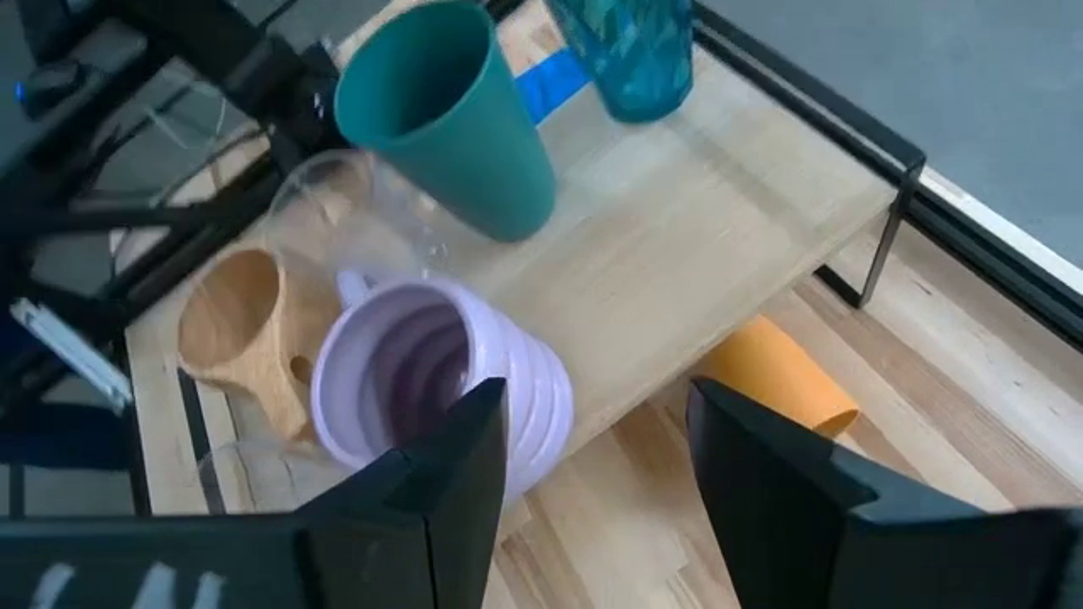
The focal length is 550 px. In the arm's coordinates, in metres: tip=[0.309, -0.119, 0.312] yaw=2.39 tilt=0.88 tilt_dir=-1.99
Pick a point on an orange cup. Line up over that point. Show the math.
Orange cup: at (774, 381)
Where the gripper would land: (712, 498)
Error right in the image ≈ 0.038 m
Error up in the image ≈ 0.075 m
Image right, in the arm's axes = (cos(yaw), sin(yaw)) = (cos(2.39), sin(2.39)) = (-0.731, 0.683)
Image up, in the arm's axes = (-sin(yaw), cos(yaw)) = (-0.683, -0.731)
Move = error right × image right + error up × image up = 0.038 × (-0.731, 0.683) + 0.075 × (-0.683, -0.731) = (-0.079, -0.029) m
Goal = tip + move = (0.309, -0.119) + (-0.079, -0.029) = (0.230, -0.148) m
Distance to move = √((-0.079)² + (-0.029)²) = 0.084 m
Lined up already (within 0.02 m)? 0.084 ≥ 0.02, so no
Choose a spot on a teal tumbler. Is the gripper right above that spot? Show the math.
Teal tumbler: at (621, 49)
Where the gripper would land: (712, 498)
Error right in the image ≈ -0.011 m
Error up in the image ≈ 0.220 m
Image right, in the arm's axes = (cos(yaw), sin(yaw)) = (cos(2.39), sin(2.39)) = (-0.731, 0.683)
Image up, in the arm's axes = (-sin(yaw), cos(yaw)) = (-0.683, -0.731)
Move = error right × image right + error up × image up = -0.011 × (-0.731, 0.683) + 0.220 × (-0.683, -0.731) = (-0.142, -0.168) m
Goal = tip + move = (0.309, -0.119) + (-0.142, -0.168) = (0.167, -0.287) m
Distance to move = √((-0.142)² + (-0.168)²) = 0.220 m
Lined up (within 0.02 m)? 0.220 ≥ 0.02, so no
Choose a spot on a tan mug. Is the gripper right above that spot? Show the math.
Tan mug: at (236, 322)
Where the gripper would land: (712, 498)
Error right in the image ≈ -0.286 m
Error up in the image ≈ 0.117 m
Image right, in the arm's axes = (cos(yaw), sin(yaw)) = (cos(2.39), sin(2.39)) = (-0.731, 0.683)
Image up, in the arm's axes = (-sin(yaw), cos(yaw)) = (-0.683, -0.731)
Move = error right × image right + error up × image up = -0.286 × (-0.731, 0.683) + 0.117 × (-0.683, -0.731) = (0.129, -0.281) m
Goal = tip + move = (0.309, -0.119) + (0.129, -0.281) = (0.438, -0.400) m
Distance to move = √(0.129² + (-0.281)²) = 0.309 m
Lined up (within 0.02 m)? 0.309 ≥ 0.02, so no
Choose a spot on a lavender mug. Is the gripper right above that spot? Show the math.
Lavender mug: at (423, 373)
Where the gripper would land: (712, 498)
Error right in the image ≈ -0.127 m
Error up in the image ≈ 0.059 m
Image right, in the arm's axes = (cos(yaw), sin(yaw)) = (cos(2.39), sin(2.39)) = (-0.731, 0.683)
Image up, in the arm's axes = (-sin(yaw), cos(yaw)) = (-0.683, -0.731)
Move = error right × image right + error up × image up = -0.127 × (-0.731, 0.683) + 0.059 × (-0.683, -0.731) = (0.053, -0.130) m
Goal = tip + move = (0.309, -0.119) + (0.053, -0.130) = (0.362, -0.249) m
Distance to move = √(0.053² + (-0.130)²) = 0.140 m
Lined up (within 0.02 m)? 0.140 ≥ 0.02, so no
